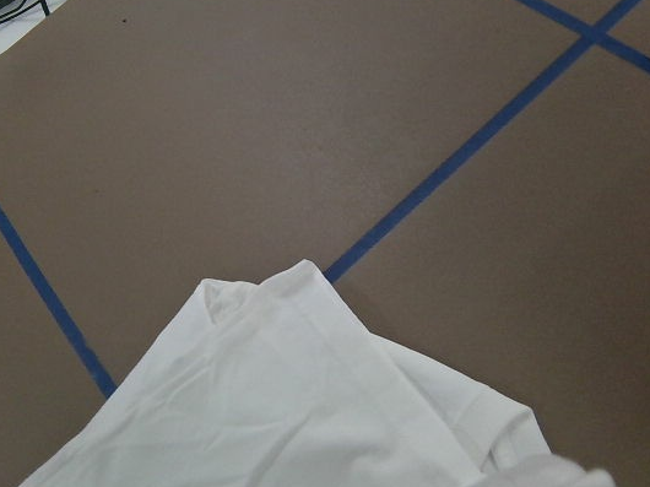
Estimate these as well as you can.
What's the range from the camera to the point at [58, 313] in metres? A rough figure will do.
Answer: about 0.40 m
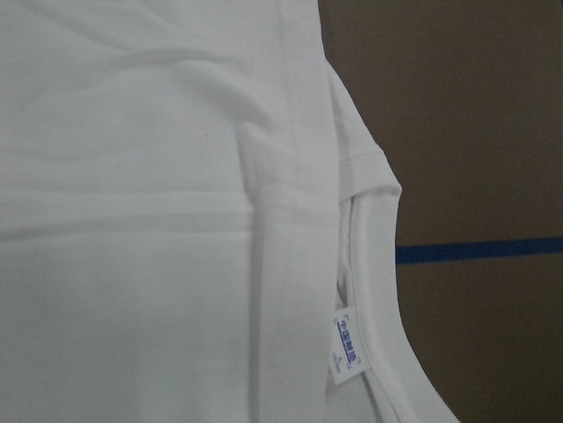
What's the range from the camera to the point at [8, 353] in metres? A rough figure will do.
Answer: about 0.16 m
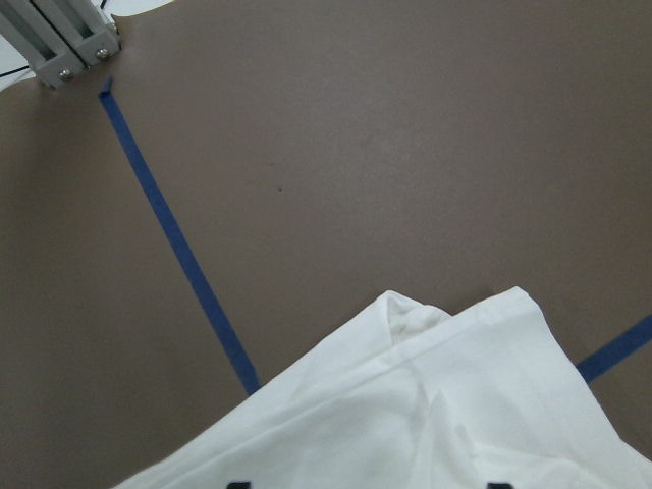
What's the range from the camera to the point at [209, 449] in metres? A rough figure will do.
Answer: about 0.25 m
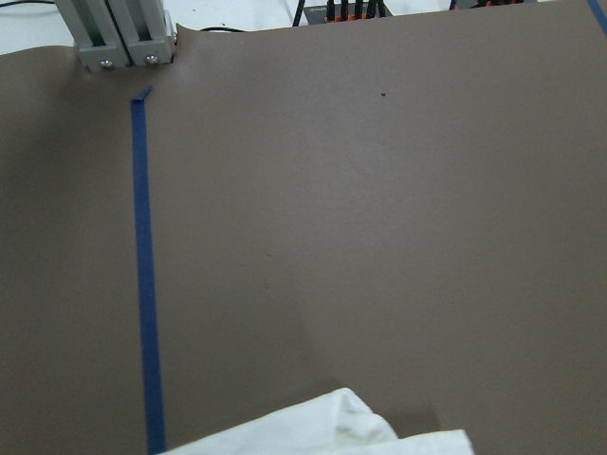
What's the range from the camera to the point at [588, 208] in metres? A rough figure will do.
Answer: about 0.31 m
